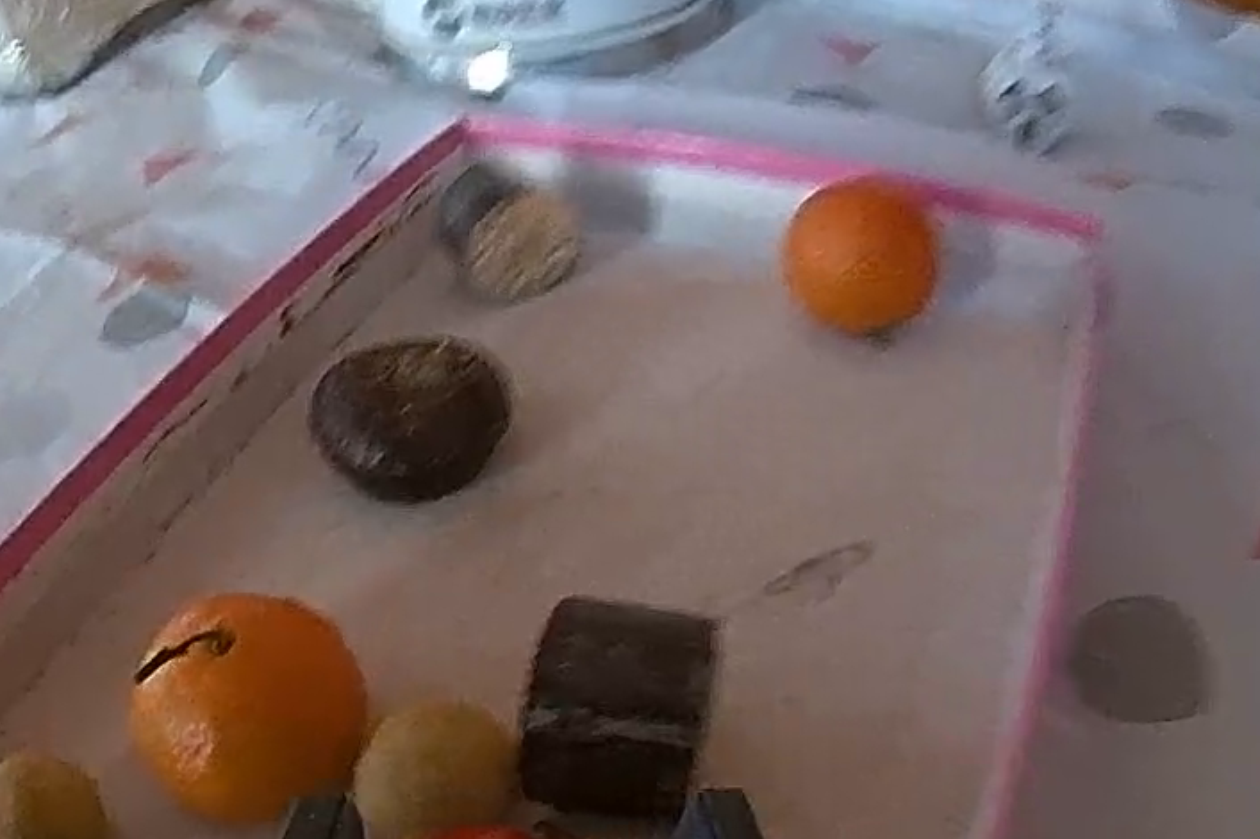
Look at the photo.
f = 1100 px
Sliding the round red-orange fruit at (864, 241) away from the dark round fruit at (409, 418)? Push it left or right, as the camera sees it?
right
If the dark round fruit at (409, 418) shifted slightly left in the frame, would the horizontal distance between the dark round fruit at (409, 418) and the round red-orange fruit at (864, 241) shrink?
no
